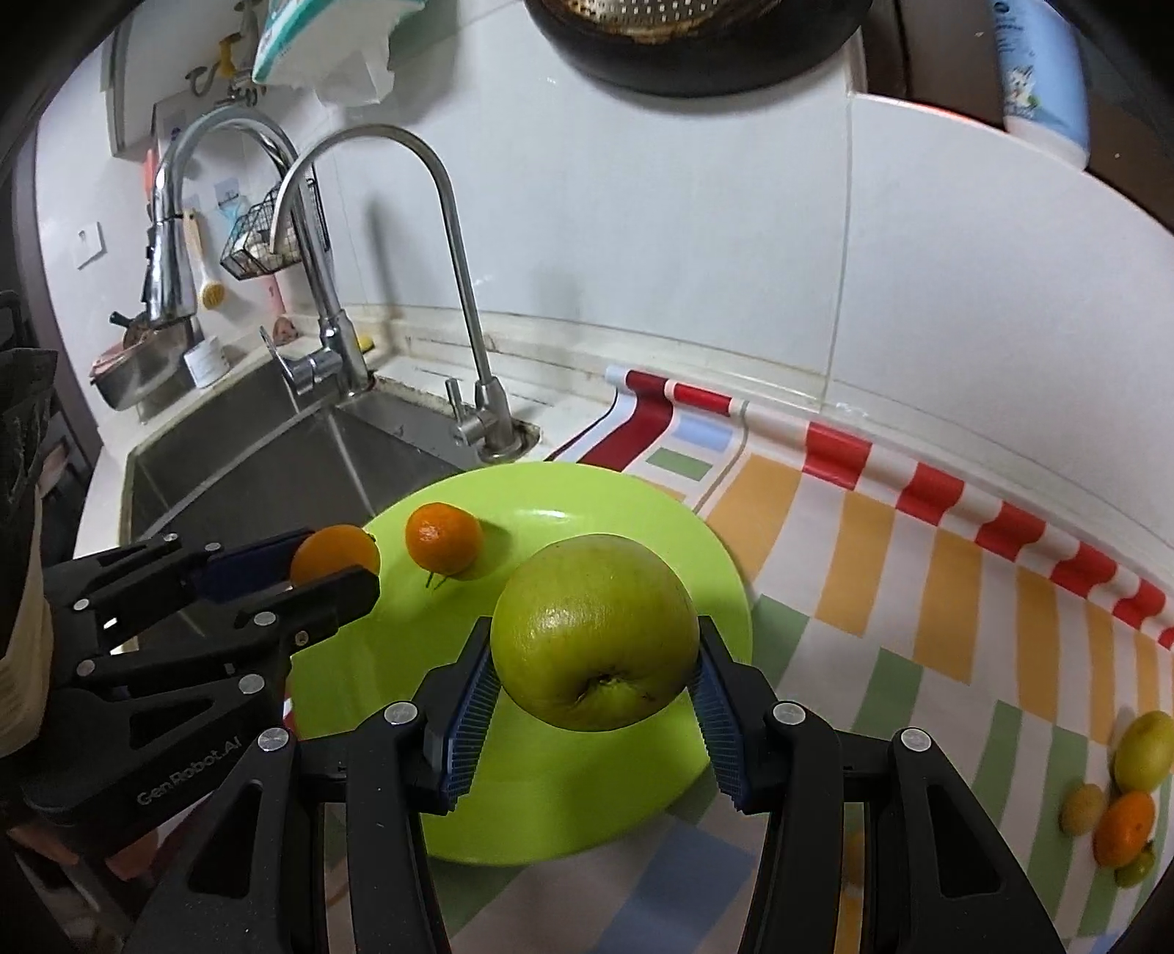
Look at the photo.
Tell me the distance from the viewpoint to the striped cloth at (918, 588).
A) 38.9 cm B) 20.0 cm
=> B) 20.0 cm
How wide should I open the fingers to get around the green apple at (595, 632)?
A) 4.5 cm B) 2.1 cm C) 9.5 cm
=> A) 4.5 cm
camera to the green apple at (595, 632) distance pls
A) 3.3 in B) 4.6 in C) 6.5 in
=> A) 3.3 in
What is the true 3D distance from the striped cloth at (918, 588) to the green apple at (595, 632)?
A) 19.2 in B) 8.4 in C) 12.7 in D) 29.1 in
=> B) 8.4 in
